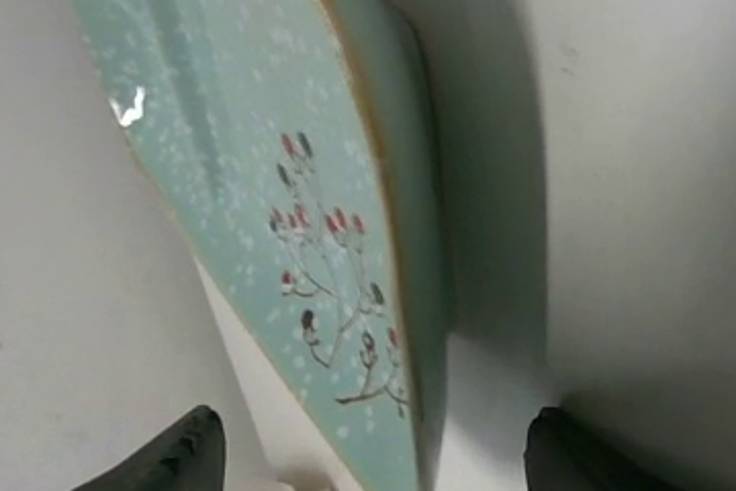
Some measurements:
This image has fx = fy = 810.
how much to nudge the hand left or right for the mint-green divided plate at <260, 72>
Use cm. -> Left 2.6 centimetres
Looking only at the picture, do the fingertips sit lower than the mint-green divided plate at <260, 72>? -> Yes
